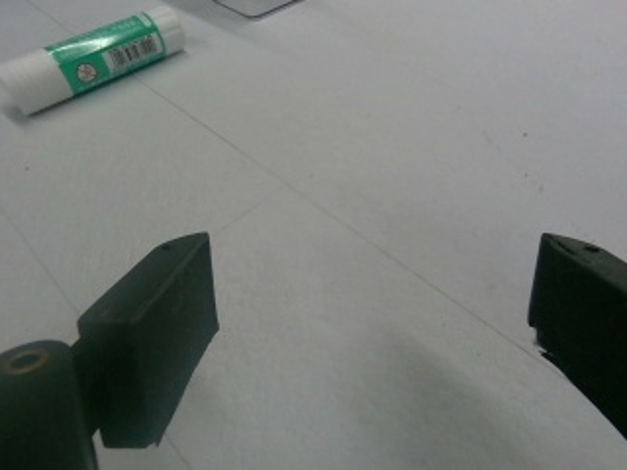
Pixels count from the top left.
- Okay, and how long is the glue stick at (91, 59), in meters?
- 0.095 meters
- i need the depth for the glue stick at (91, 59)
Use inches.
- 8.6 inches
